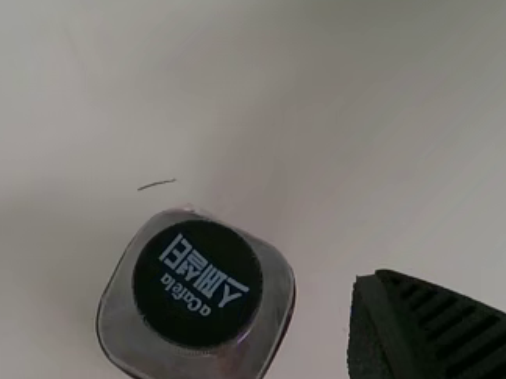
<question>To pick up the black cap, how wide is it across?
A: 0.038 m
B: 0.072 m
C: 0.259 m
D: 0.137 m</question>
<answer>A</answer>
